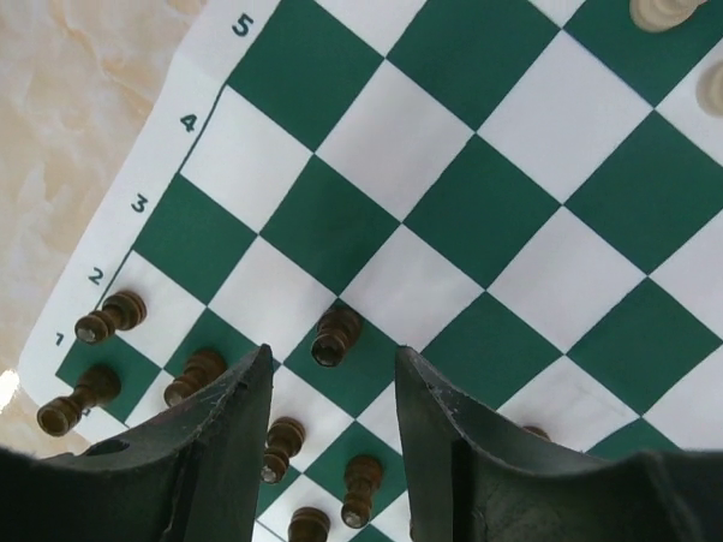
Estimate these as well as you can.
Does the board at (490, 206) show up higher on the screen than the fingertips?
Yes
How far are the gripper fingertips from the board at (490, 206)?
Approximately 71 millimeters
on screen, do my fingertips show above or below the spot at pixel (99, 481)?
Above
